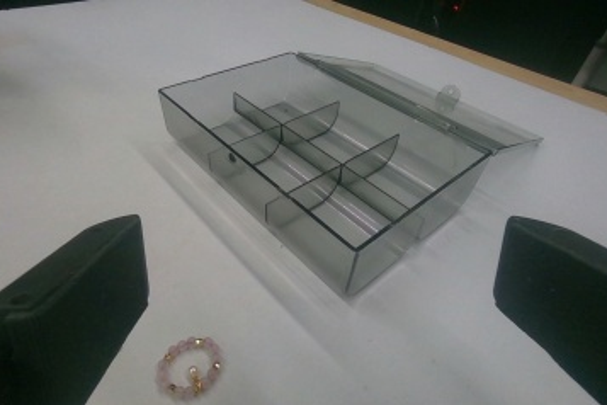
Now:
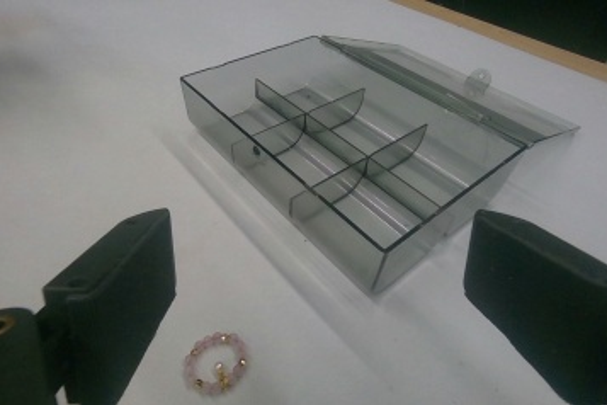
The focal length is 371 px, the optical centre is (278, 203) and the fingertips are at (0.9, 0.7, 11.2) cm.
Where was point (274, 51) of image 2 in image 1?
[251, 66]
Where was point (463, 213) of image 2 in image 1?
[434, 217]
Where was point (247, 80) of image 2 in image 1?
[225, 94]
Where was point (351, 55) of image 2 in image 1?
[326, 70]
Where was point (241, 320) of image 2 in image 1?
[216, 324]
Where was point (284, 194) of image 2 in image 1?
[261, 201]
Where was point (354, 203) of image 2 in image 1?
[330, 209]
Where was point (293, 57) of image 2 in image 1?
[270, 71]
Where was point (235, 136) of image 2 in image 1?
[213, 146]
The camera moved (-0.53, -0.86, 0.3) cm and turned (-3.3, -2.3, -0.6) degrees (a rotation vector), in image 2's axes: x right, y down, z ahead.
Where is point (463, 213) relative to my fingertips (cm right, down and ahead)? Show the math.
In image 1: (434, 217)
Lens distortion: small
Without the rotation = (434, 217) rotated by (3.3, 2.3, 0.6) degrees = (452, 197)
Shift in y = 197 - 213 = -16 px
Pixels from centre = 197 - 203 = -6 px
Depth = (focal length × move down - pixels from centre × move ahead) / shift = (371 × (-0.86) - (-6) × 0.3) / (-16) = (-319.06 - (-1.8)) / (-16) = -317.26 / (-16) = 19.8 cm
Right of the camera = (x - centre x) × depth / focal length = (463 - 278) × 19.8 / 371 = 9.9 cm
Down from the camera = (y - centre y) × depth / focal length = (213 - 203) × 19.8 / 371 = 0.5 cm
From the fingertips = (right, down, depth) - fingertips = (9.9, 0.5, 19.8) - (0.9, 0.7, 11.2) = (9.0, -0.2, 8.6) cm
Between the fingers? no
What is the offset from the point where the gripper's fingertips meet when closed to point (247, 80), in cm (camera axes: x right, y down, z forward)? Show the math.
In image 1: (225, 94)
Lens distortion: small
Without the rotation = (225, 94) rotated by (3.3, 2.3, 0.6) degrees = (241, 70)
Shift in y = 70 - 80 = -10 px
Pixels from centre = 70 - 203 = -133 px
Depth = (focal length × move down - pixels from centre × move ahead) / shift = (371 × (-0.86) - (-133) × 0.3) / (-10) = (-319.06 - (-39.9)) / (-10) = -279.16 / (-10) = 27.9 cm
Right of the camera = (x - centre x) × depth / focal length = (247 - 278) × 27.9 / 371 = -2.3 cm
Down from the camera = (y - centre y) × depth / focal length = (80 - 203) × 27.9 / 371 = -9.2 cm
From the fingertips = (right, down, depth) - fingertips = (-2.3, -9.2, 27.9) - (0.9, 0.7, 11.2) = (-3.2, -9.9, 16.7) cm
Between the fingers? no
